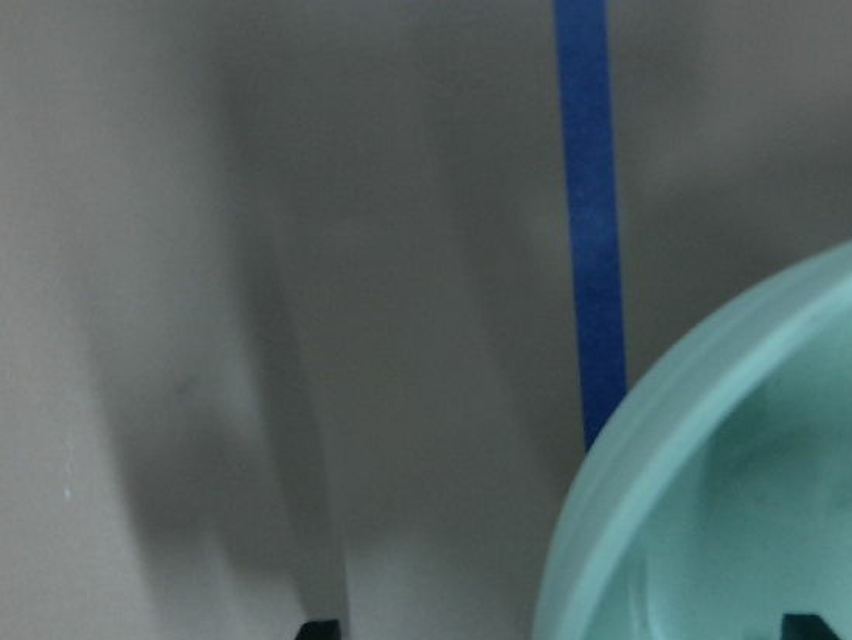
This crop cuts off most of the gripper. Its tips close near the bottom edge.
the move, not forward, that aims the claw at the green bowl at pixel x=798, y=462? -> Right by 0.05 m / up by 0.04 m
